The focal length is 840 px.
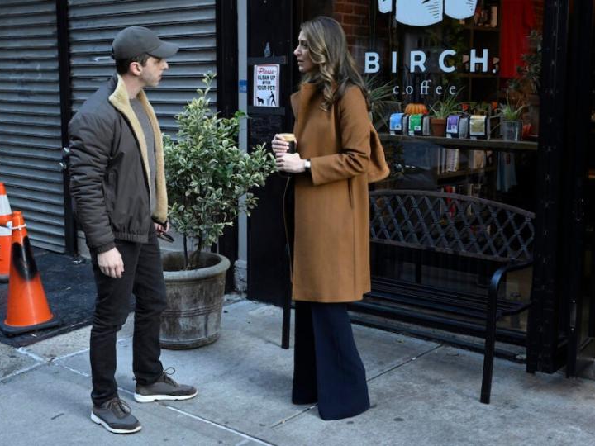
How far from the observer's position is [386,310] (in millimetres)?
5527

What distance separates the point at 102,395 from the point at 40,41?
4.90 m

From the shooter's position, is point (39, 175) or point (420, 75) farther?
point (39, 175)

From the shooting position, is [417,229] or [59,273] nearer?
[417,229]

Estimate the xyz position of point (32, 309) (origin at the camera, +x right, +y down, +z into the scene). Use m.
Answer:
(-1.83, 0.60, 5.83)

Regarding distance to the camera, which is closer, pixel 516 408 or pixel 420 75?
pixel 516 408

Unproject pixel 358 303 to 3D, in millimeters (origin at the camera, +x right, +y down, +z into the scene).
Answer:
(416, 551, 5765)

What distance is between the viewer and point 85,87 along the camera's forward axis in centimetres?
772

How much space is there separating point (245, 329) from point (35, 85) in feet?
12.8

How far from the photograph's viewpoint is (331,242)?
4.09m

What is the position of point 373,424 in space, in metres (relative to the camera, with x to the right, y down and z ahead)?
(0.38, 1.02, 4.23)

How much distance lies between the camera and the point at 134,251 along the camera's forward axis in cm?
418

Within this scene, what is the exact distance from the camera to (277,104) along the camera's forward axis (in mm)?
6063

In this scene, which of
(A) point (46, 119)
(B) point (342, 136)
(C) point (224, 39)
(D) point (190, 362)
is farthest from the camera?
(A) point (46, 119)

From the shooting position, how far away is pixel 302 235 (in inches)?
163

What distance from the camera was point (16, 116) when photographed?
8.54m

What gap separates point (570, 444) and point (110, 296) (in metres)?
2.32

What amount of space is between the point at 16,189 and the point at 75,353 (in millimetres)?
3725

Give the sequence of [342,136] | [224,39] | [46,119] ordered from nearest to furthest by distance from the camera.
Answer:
[342,136], [224,39], [46,119]

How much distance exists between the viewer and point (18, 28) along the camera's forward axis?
8.32 metres

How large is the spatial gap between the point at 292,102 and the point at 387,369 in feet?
5.85

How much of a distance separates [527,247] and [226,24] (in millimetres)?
2803

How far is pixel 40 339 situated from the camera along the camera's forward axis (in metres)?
5.65
